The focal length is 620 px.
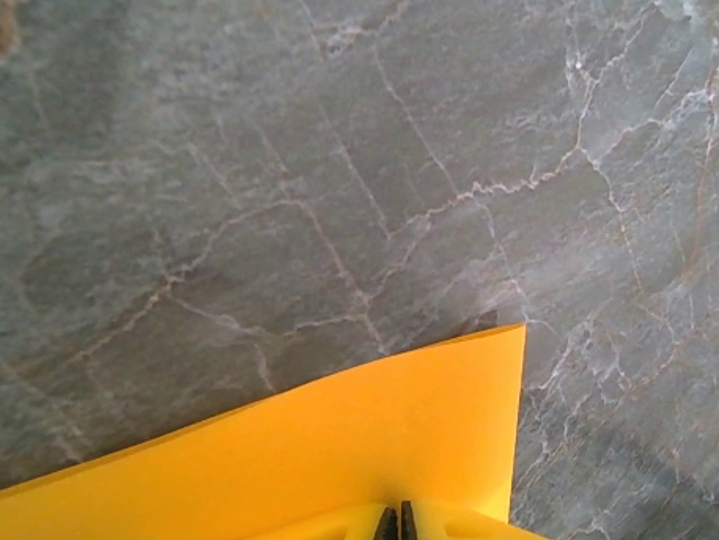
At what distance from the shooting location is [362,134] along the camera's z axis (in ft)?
0.232

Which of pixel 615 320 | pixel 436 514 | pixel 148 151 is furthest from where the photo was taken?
pixel 615 320

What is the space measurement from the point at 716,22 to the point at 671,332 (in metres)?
0.055

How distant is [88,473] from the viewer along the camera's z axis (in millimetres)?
64

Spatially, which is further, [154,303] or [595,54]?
[595,54]

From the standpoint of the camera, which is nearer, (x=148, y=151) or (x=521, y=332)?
(x=148, y=151)

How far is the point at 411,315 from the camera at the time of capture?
0.082 meters

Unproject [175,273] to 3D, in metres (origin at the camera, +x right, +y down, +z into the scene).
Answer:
(-0.019, 0.000, 0.064)

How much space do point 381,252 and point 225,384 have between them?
0.024 meters

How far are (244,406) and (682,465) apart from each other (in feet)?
0.366

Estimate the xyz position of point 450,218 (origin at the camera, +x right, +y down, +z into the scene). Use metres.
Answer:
(0.012, -0.007, 0.081)

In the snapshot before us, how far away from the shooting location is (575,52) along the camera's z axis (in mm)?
84

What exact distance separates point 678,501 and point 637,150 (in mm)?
92

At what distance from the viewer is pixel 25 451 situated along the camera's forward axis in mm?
61

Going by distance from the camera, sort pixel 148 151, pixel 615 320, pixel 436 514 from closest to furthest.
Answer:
pixel 148 151, pixel 436 514, pixel 615 320

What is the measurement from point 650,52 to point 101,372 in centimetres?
8.6

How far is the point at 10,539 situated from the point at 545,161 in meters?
0.078

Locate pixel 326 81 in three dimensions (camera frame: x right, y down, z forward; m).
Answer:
(-0.003, -0.020, 0.067)

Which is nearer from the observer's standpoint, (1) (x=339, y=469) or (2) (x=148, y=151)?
(2) (x=148, y=151)

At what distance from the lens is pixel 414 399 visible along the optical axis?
0.279 feet

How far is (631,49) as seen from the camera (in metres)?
0.089

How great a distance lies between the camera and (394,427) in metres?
0.084

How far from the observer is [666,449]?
0.130 meters
